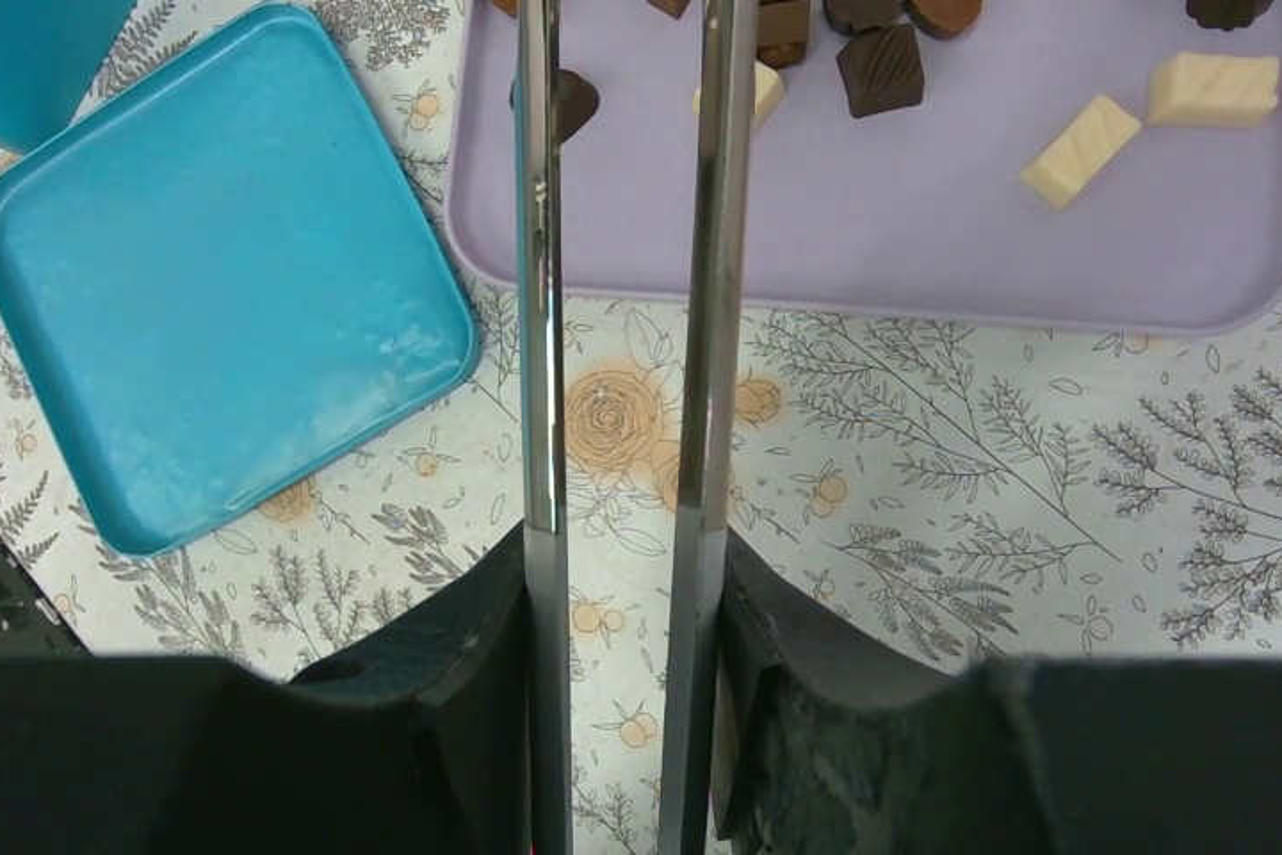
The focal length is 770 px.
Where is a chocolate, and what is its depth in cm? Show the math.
Location: (880, 70)
Edge pixels: (842, 79), (919, 62)
Span in the image = √((919 − 842)² + (79 − 62)²) = 79 px
Physical span ≈ 2.7 cm
Distance from the camera = focal length × physical span / span in the image = 770 × 2.7 / 79 = 26.3 cm
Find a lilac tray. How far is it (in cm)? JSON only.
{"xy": [901, 227], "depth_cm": 28.7}
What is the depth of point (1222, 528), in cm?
27.0
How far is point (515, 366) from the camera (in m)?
0.308
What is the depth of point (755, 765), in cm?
7.6
